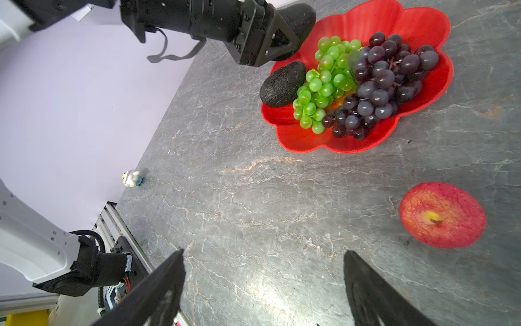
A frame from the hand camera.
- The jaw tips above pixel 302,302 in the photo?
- Yes.
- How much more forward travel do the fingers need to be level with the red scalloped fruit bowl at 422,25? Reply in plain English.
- Close to 8.6 inches.
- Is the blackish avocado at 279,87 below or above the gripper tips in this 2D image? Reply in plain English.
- The blackish avocado at 279,87 appears above the gripper tips in the 2D image.
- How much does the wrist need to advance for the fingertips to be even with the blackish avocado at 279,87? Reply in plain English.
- Roughly 9.7 inches.
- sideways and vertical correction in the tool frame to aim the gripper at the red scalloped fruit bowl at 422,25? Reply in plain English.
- The gripper should go 8.3 inches right and 4.9 inches up.
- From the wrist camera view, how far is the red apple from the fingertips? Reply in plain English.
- The fingertips are 6.6 inches from the red apple.
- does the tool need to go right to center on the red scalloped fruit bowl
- Yes.
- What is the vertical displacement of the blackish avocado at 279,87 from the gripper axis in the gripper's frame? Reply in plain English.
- Move 1.9 inches up.
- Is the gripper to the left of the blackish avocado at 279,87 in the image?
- Yes.
